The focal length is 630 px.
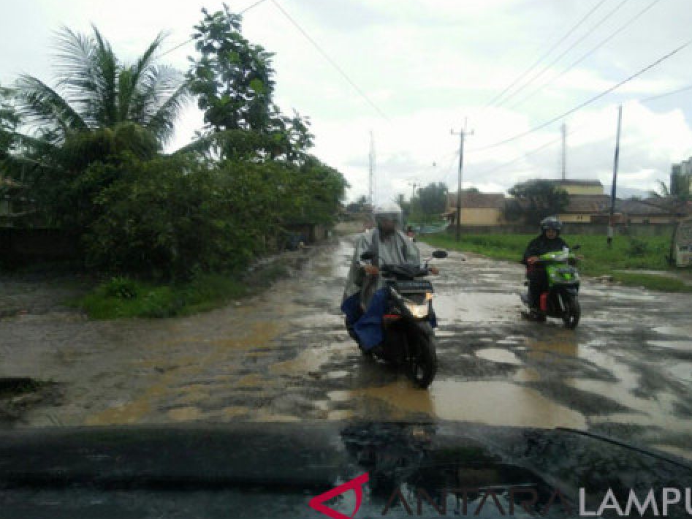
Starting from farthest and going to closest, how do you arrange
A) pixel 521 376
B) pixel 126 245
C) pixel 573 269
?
pixel 126 245 > pixel 573 269 > pixel 521 376

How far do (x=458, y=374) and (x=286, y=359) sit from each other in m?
1.92

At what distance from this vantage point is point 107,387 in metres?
5.90

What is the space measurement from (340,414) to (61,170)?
1278cm

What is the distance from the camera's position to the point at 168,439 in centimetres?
225

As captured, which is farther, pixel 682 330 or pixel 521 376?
pixel 682 330

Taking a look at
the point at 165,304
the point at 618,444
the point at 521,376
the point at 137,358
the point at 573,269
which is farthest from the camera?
the point at 165,304

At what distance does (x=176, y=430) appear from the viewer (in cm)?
244

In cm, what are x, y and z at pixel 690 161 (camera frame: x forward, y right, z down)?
(6922, 3848, -1100)

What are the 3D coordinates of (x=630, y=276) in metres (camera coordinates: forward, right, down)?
(15.14, 6.94, 0.42)

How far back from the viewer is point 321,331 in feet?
28.2

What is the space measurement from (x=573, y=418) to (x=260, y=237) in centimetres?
1020

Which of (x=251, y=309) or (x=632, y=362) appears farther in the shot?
(x=251, y=309)

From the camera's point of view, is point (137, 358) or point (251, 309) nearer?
point (137, 358)

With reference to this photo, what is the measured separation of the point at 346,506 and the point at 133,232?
11215 mm

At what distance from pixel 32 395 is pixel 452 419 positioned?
3606mm

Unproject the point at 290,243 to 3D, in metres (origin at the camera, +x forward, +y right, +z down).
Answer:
(29.68, -2.57, -0.72)

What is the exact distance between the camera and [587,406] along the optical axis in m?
4.97

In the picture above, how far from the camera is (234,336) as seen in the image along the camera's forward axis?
27.5ft

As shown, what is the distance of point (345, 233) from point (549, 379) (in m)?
69.9

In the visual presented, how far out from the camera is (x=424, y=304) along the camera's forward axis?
5.62m

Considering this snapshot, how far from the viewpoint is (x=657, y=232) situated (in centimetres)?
4449

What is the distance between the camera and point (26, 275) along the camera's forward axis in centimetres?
1662
